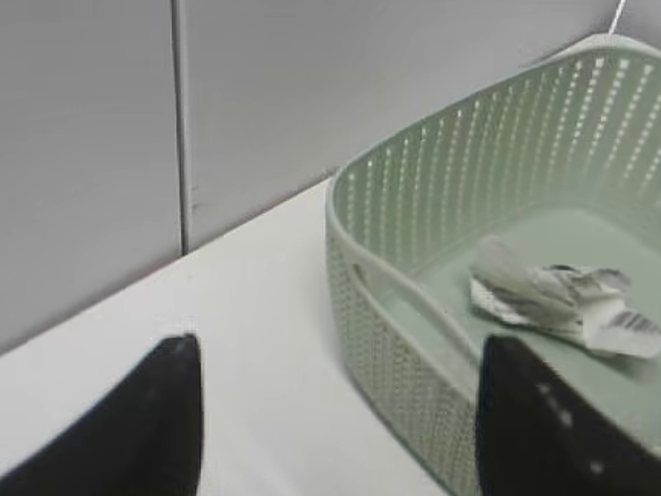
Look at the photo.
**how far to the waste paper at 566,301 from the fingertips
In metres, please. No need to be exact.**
0.23 m

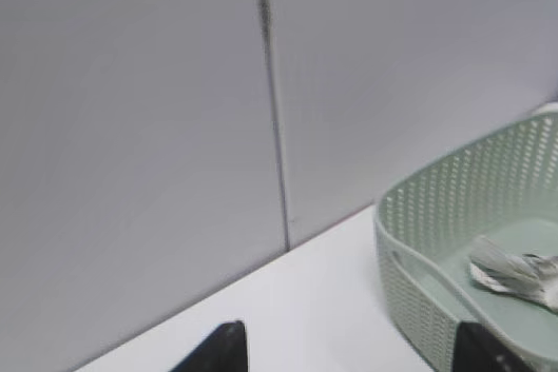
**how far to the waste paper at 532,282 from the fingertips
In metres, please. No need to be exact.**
0.28 m

